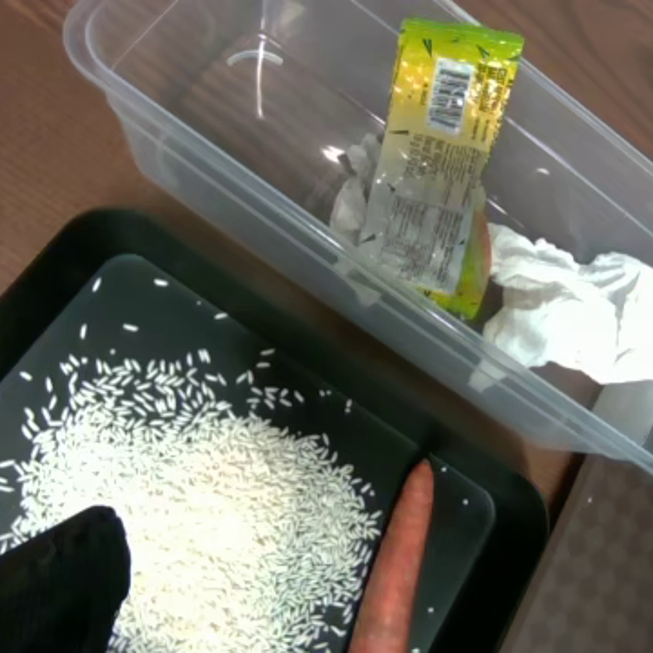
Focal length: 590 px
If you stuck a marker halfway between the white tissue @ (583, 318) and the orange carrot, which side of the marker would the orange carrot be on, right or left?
left
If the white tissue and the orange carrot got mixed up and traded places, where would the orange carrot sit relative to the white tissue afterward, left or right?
right
